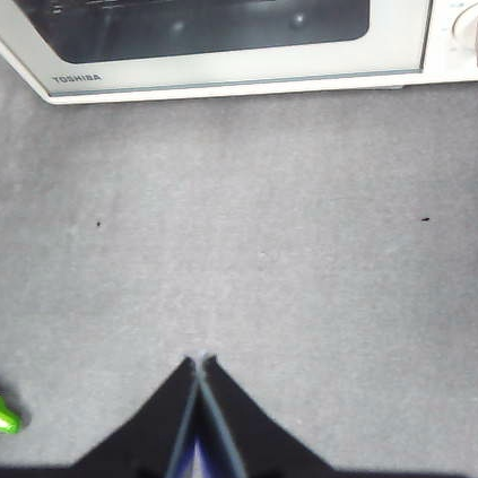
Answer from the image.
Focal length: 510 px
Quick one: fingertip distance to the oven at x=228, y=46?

About 0.29 m

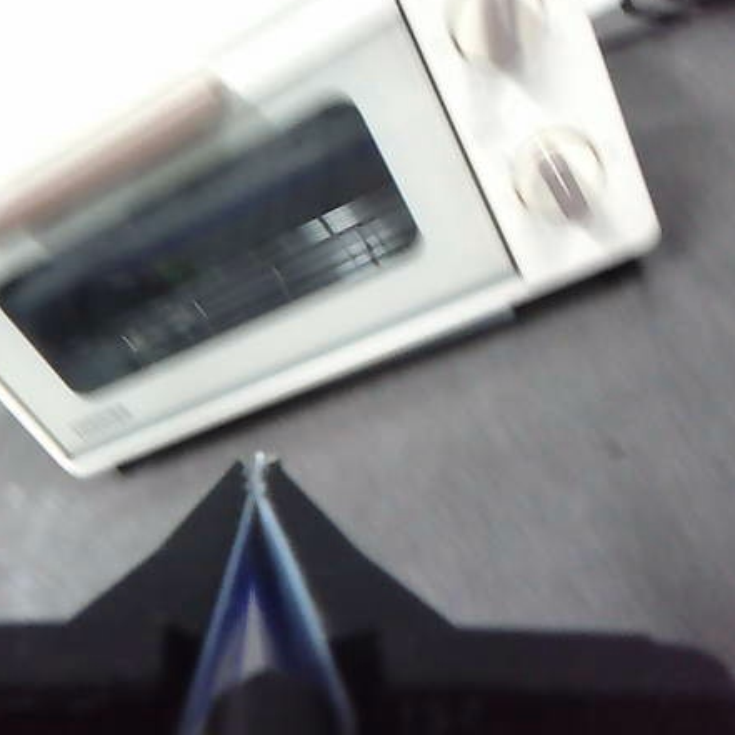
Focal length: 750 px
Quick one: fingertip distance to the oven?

About 0.26 m

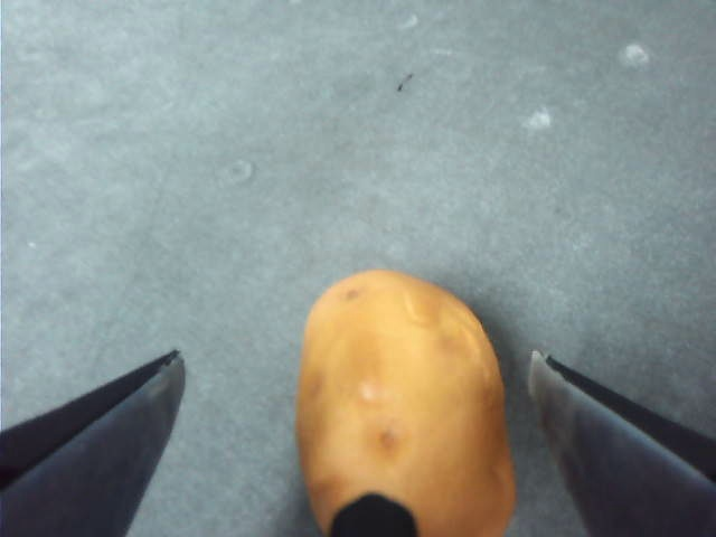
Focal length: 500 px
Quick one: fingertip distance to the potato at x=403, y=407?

About 0.02 m

